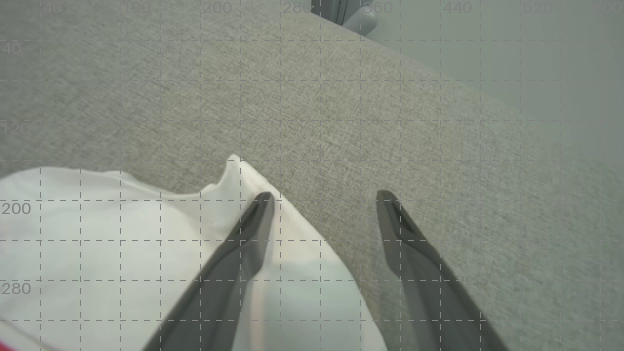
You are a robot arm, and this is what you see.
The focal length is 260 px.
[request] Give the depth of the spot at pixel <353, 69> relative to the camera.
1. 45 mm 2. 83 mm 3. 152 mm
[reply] 3. 152 mm
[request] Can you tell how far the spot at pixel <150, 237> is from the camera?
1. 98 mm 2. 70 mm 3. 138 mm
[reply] 1. 98 mm
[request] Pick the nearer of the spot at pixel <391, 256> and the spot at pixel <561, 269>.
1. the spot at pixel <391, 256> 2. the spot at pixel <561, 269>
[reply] 1. the spot at pixel <391, 256>
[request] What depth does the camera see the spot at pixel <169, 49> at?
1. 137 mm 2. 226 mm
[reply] 1. 137 mm
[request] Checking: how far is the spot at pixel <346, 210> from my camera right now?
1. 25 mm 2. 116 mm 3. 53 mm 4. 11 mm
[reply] 2. 116 mm
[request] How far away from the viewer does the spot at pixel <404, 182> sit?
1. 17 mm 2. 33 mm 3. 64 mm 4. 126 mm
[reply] 4. 126 mm
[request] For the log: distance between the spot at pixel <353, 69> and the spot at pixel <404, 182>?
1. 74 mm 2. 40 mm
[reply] 1. 74 mm
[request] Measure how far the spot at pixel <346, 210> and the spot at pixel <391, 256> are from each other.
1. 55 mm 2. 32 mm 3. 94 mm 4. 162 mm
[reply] 2. 32 mm
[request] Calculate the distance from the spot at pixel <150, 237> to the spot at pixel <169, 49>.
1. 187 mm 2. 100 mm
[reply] 2. 100 mm
